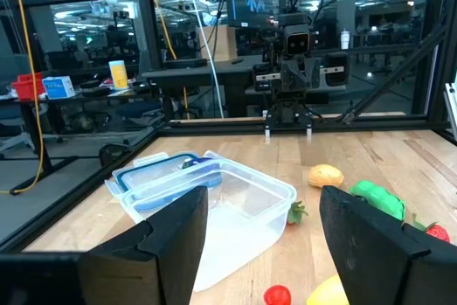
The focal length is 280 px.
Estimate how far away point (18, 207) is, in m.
2.058
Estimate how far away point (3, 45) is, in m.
3.221
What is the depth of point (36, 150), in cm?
255.2
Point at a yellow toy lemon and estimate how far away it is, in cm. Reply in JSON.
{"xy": [326, 175], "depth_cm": 45.0}
